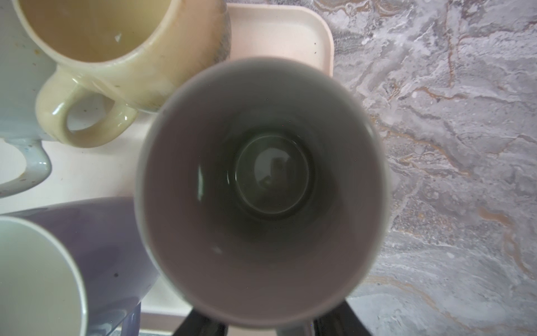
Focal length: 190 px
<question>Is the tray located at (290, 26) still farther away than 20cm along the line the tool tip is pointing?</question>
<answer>No</answer>
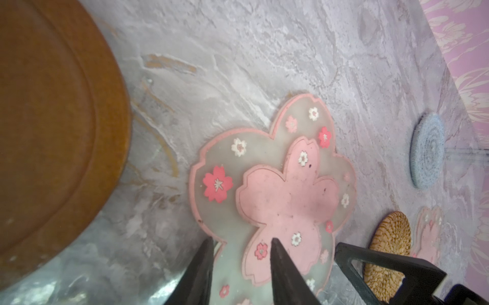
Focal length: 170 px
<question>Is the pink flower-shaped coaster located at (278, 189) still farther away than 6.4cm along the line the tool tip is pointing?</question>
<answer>No</answer>
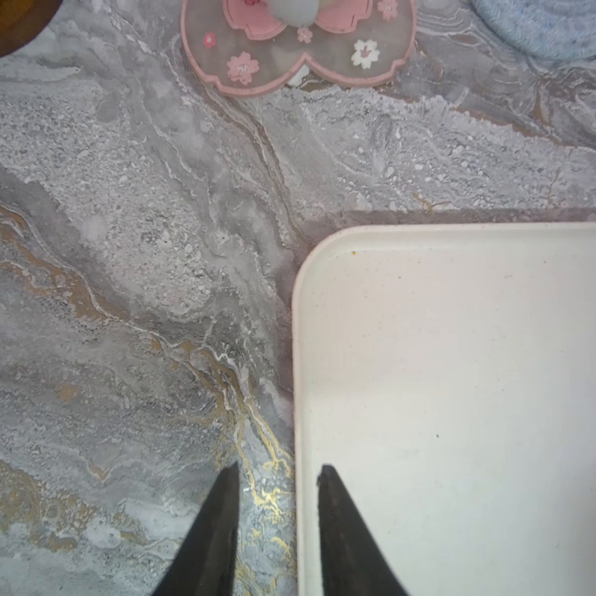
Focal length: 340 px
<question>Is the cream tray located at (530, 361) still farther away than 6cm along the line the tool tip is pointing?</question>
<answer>Yes</answer>
